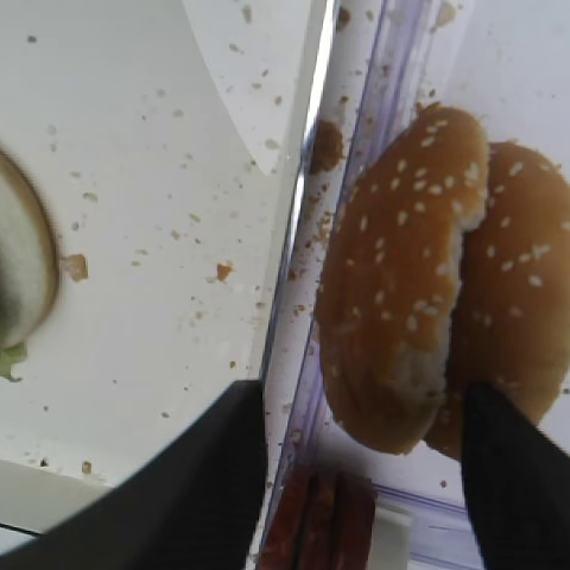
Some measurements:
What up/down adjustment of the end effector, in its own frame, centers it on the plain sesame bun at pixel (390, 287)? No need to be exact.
up 1 in

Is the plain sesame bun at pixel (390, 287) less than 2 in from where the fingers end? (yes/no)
yes

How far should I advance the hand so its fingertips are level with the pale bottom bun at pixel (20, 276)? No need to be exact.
4 in

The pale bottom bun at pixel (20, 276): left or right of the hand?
left

